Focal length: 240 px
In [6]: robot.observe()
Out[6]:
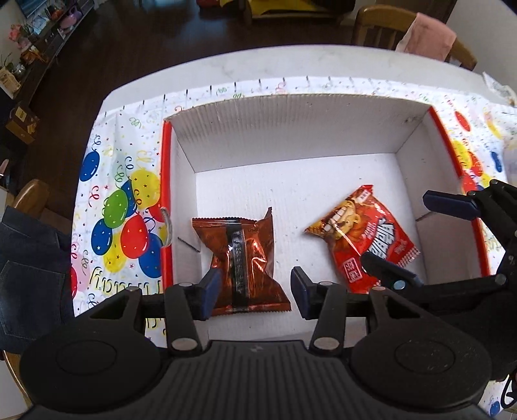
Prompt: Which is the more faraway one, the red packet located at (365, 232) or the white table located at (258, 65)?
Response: the white table

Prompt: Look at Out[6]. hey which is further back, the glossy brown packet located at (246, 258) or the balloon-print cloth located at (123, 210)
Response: the balloon-print cloth

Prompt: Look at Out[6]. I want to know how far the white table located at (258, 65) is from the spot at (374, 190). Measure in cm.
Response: 27.3 cm

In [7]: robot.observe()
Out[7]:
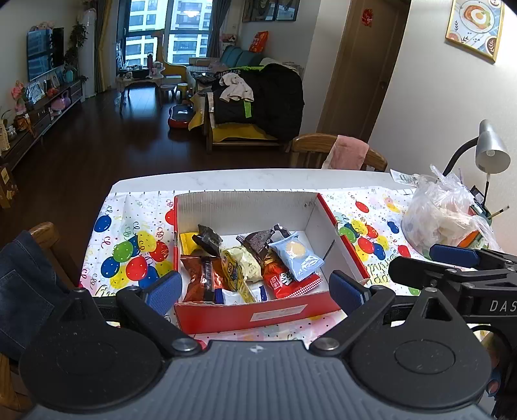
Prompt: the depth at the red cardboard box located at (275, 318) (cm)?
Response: 34.1 cm

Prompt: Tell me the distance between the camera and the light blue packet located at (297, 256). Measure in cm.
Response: 39.5 cm

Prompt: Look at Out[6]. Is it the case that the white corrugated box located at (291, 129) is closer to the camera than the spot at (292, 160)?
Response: yep

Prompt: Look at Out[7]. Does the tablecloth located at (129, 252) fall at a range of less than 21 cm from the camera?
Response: nope

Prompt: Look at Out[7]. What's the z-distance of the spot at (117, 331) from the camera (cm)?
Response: 5.9 cm

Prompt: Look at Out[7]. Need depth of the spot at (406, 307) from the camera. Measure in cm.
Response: 8.2 cm

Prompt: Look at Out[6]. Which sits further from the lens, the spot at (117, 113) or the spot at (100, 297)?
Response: the spot at (117, 113)

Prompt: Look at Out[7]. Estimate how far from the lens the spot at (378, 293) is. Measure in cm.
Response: 8.9 cm

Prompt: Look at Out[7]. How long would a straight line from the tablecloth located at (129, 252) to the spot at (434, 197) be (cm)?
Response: 72.3 cm

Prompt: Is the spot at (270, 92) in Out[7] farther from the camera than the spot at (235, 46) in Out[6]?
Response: yep

